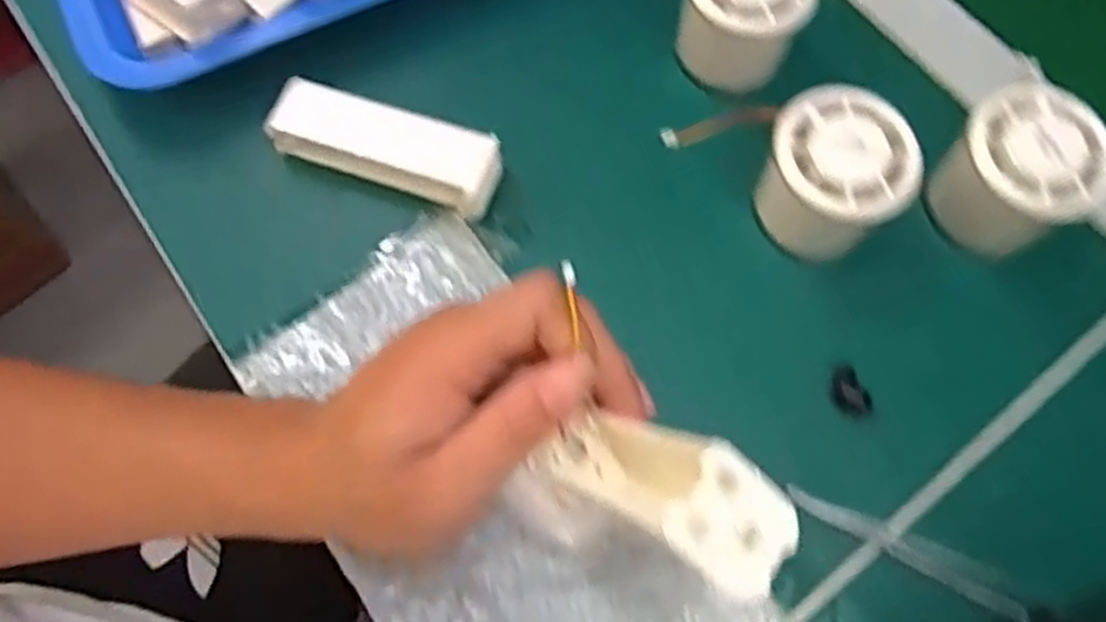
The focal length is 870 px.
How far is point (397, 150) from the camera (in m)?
0.396
